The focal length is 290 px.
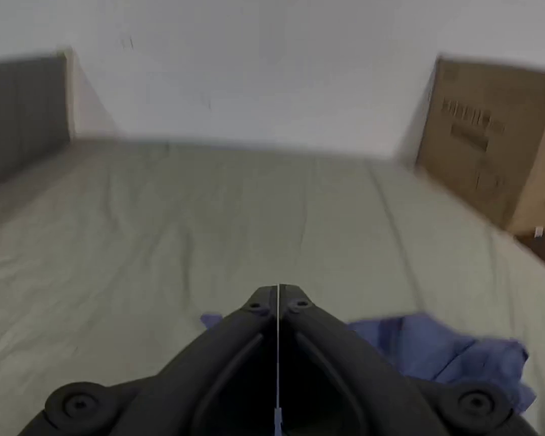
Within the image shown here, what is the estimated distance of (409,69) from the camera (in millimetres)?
956

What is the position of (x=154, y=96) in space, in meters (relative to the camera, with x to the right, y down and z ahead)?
(-0.456, -0.450, 0.966)

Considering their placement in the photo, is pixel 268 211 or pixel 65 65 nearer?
pixel 268 211

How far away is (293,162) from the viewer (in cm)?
91.4

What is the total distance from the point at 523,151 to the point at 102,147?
137.6 centimetres

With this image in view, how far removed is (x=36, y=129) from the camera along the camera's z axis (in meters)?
0.717

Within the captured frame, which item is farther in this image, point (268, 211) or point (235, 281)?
point (268, 211)

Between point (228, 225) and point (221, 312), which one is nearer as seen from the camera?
point (221, 312)

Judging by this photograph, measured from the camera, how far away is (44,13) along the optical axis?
0.719 meters

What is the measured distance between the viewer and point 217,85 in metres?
0.963

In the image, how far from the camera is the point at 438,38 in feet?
2.895

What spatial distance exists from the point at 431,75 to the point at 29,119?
4.972 feet

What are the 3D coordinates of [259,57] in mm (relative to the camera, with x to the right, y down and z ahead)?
(-47, -572, 920)

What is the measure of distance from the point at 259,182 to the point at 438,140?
79.4cm

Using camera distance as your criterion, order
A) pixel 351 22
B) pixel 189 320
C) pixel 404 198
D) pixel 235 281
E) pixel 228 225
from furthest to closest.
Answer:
pixel 351 22 → pixel 404 198 → pixel 228 225 → pixel 235 281 → pixel 189 320

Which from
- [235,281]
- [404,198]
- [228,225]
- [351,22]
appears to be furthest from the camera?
[351,22]

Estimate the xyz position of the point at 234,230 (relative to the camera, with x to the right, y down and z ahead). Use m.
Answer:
(-0.075, 0.026, 0.564)

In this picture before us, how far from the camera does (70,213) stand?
0.540 metres

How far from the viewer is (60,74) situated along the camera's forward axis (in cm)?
78.6

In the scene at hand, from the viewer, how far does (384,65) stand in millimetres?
949

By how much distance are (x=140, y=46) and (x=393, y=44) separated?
97.9 centimetres

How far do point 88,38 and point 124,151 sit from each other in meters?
0.512

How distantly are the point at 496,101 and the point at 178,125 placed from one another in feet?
3.767
